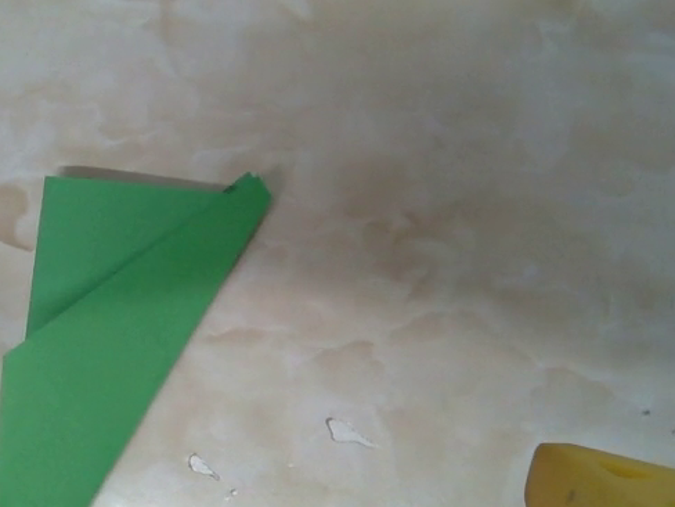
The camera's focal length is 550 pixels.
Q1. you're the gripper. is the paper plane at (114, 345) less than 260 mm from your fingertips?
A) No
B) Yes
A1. B

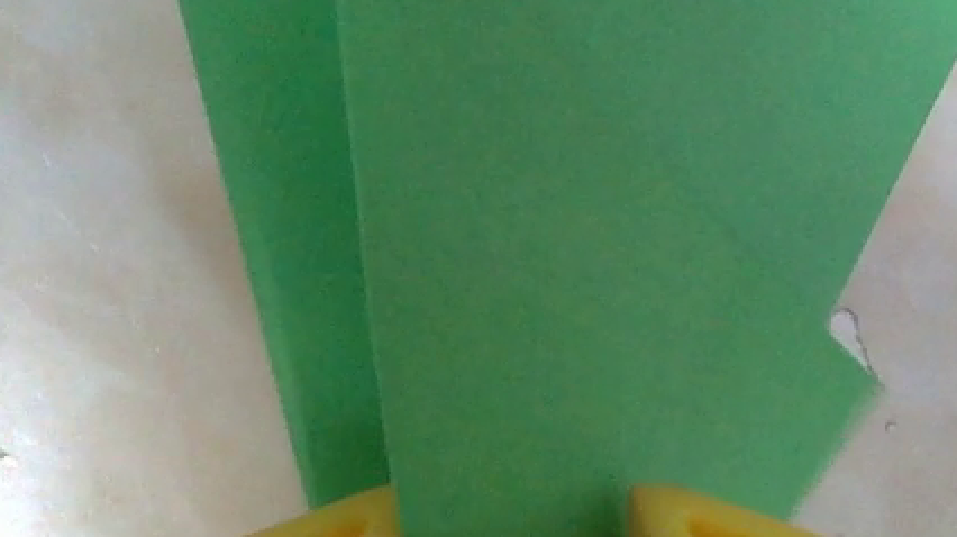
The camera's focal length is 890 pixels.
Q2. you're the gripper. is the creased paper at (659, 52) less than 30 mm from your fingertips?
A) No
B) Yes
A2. A

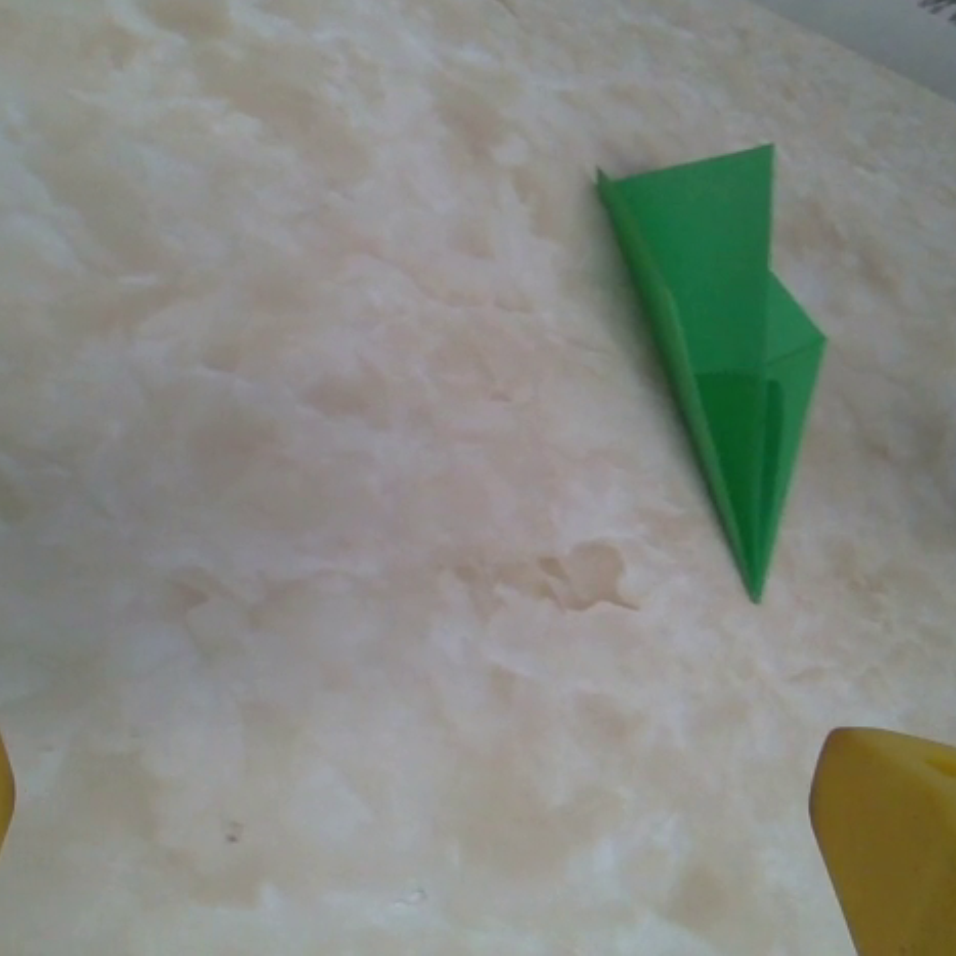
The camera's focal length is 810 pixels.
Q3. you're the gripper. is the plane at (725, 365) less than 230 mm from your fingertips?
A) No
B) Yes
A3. A

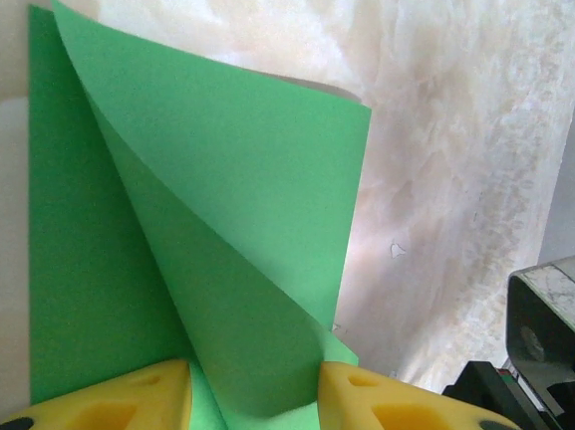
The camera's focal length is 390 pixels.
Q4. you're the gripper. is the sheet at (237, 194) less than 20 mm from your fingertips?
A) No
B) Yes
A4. A

